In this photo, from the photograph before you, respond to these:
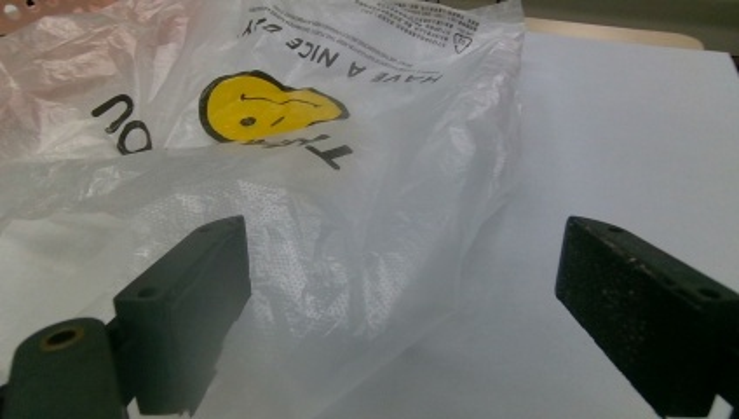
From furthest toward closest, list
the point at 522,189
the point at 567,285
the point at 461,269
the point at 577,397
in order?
the point at 522,189 → the point at 461,269 → the point at 577,397 → the point at 567,285

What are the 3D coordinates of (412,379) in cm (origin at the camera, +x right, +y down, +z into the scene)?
(1.8, 7.1, 15.7)

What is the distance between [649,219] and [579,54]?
0.195 meters

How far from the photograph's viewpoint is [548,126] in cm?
26.3

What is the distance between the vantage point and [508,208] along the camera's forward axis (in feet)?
0.701

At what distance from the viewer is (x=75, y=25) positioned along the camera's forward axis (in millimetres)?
306

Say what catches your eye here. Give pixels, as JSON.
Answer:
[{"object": "bag", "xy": [288, 175]}]

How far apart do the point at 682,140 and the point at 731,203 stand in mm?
57

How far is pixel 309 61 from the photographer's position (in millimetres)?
328

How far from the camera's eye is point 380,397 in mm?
153

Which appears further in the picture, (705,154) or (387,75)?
(387,75)

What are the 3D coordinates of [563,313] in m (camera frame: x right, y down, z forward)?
(0.091, 0.048, 0.175)

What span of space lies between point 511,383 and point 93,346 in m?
0.150

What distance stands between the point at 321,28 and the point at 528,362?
0.311 metres

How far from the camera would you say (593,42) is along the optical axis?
35.3 centimetres

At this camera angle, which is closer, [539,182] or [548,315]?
[548,315]

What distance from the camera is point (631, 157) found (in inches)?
9.38

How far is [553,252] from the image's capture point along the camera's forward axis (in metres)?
0.194
